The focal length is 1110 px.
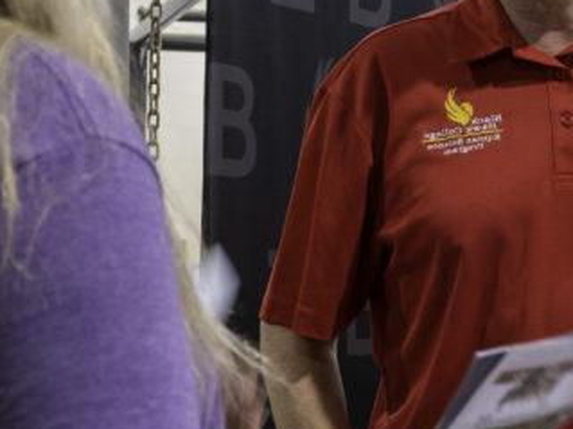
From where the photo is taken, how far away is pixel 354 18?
6.81 feet

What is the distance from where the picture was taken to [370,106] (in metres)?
1.59

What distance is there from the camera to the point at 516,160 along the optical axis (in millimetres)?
1458

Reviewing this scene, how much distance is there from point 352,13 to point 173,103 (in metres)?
2.49

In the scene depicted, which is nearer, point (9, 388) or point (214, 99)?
point (9, 388)

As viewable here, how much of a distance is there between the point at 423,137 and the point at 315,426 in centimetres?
45

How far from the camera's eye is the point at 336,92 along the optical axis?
63.6 inches

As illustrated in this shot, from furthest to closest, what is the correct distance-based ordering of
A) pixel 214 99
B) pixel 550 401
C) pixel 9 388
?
pixel 214 99 → pixel 550 401 → pixel 9 388

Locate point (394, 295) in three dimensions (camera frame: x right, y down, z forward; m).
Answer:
(0.15, 0.11, 1.52)

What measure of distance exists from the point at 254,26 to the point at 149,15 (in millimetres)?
381

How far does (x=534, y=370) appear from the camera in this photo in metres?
0.59

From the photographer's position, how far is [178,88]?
4.51 meters

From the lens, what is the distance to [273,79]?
1.95 m

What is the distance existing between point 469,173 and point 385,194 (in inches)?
5.2

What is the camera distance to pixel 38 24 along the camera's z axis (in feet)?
1.92

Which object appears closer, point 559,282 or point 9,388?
point 9,388

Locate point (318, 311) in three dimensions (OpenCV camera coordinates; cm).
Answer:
(5, 14, 157)

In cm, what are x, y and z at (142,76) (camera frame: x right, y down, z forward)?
(-37, -35, 286)

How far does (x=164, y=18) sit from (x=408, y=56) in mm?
1016

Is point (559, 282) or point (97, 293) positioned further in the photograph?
point (559, 282)

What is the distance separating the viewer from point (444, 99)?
5.07 ft

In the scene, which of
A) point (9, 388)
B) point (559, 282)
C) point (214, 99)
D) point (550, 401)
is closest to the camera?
point (9, 388)

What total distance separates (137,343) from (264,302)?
1138 millimetres
